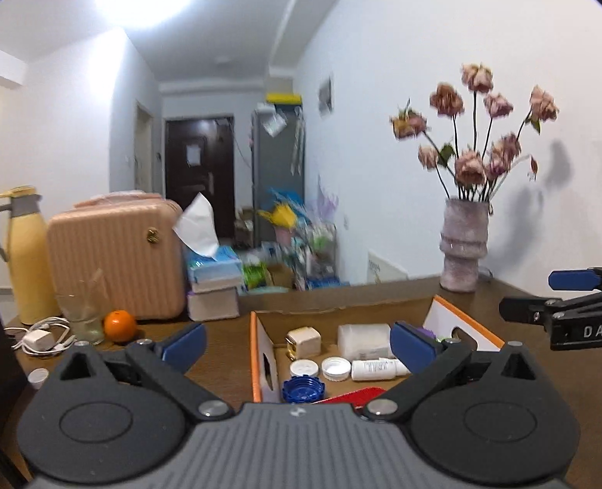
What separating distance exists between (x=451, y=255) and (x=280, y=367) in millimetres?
511

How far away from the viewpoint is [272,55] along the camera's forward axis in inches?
117.25

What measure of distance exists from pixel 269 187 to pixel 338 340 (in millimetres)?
2731

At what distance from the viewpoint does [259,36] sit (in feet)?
8.610

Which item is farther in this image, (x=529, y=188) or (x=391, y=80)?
(x=391, y=80)

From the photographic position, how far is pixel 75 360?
68mm

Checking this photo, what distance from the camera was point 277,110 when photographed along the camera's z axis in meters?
2.901

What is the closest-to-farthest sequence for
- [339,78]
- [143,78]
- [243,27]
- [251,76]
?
[339,78] < [243,27] < [143,78] < [251,76]

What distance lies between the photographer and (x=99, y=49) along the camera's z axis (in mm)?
1836

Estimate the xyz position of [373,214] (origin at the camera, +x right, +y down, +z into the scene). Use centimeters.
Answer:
(41.7, -17.2, 162.8)

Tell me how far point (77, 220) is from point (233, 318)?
36.9 cm

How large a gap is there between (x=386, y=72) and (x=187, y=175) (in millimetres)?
3816

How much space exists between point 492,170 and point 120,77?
10.389ft

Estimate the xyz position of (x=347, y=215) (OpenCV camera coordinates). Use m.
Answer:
(0.323, -0.204, 1.990)

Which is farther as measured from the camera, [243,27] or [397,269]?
[243,27]

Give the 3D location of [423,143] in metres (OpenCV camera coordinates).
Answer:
(0.526, -0.437, 1.116)

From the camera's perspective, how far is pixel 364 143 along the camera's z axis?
1660 mm

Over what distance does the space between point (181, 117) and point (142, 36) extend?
1999mm

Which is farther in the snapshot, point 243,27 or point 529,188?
point 243,27

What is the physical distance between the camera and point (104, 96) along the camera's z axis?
78.12 inches

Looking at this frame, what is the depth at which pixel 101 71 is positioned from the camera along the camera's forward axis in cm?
190.9

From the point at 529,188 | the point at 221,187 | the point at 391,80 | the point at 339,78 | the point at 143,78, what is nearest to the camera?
the point at 529,188

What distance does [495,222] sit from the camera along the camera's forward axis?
0.757m
